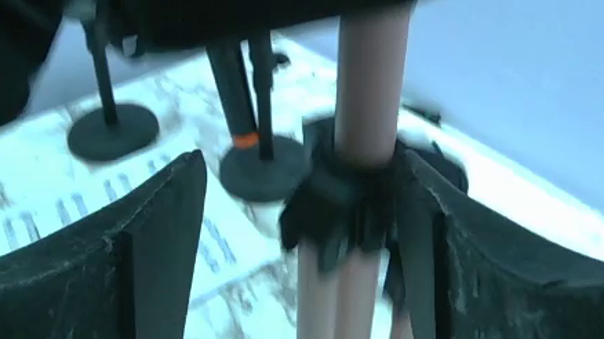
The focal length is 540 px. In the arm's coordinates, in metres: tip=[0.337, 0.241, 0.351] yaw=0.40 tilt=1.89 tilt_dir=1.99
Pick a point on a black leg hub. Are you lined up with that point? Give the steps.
Black leg hub: at (335, 192)
Where the gripper would land if it went straight down: (297, 162)
Error right in the image ≈ 0.010 m
Error up in the image ≈ -0.012 m
Image right, in the arm's axes = (cos(yaw), sin(yaw)) = (cos(0.40), sin(0.40)) = (0.921, 0.389)
Image up, in the arm's axes = (-sin(yaw), cos(yaw)) = (-0.389, 0.921)
Move = error right × image right + error up × image up = 0.010 × (0.921, 0.389) + (-0.012) × (-0.389, 0.921) = (0.014, -0.007) m
New position = tip + move = (0.337, 0.241) + (0.014, -0.007) = (0.351, 0.234) m
Length of the move = √(0.014² + (-0.007)²) = 0.016 m
Lined up (within 0.02 m)? 0.016 < 0.02, so yes
